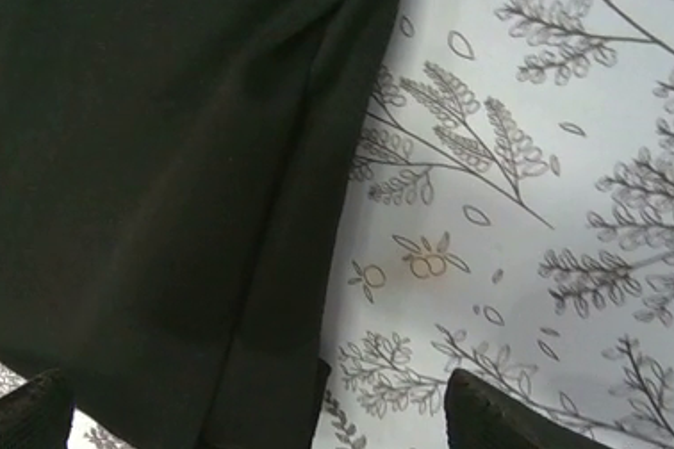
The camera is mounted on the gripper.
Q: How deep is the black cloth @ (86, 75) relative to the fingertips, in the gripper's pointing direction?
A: About 78 mm
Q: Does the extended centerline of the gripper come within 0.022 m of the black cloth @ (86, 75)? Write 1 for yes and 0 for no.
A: 0
